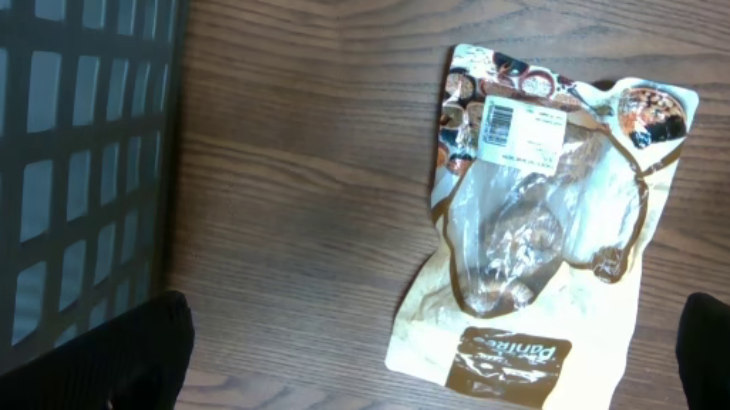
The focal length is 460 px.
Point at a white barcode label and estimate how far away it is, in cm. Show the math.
Location: (522, 127)
Endpoints: (481, 126), (561, 144)
Size in the image = sqrt((561 - 481)^2 + (144 - 126)^2) = 82 px
Physical size ≈ 4.9 cm
Depth = focal length * physical size / size in the image = 460 * 4.9 / 82 = 27.5 cm
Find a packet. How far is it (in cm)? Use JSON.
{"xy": [558, 154], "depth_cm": 27.7}
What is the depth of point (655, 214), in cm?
30.7
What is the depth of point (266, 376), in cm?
31.9
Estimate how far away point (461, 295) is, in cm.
30.2
